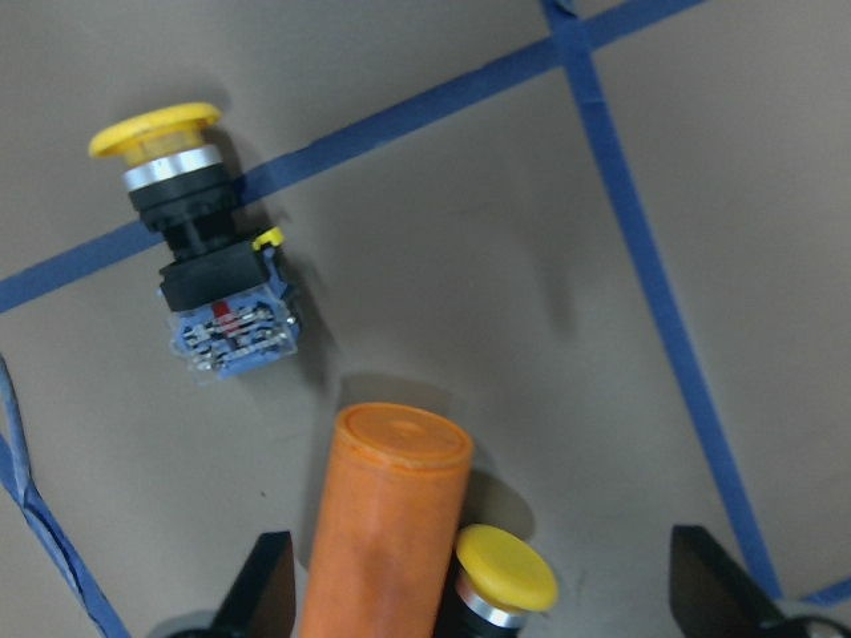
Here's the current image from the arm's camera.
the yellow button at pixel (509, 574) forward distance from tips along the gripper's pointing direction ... 4.7 centimetres
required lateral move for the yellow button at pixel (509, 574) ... right
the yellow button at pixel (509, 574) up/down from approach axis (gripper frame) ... 3.5 centimetres down
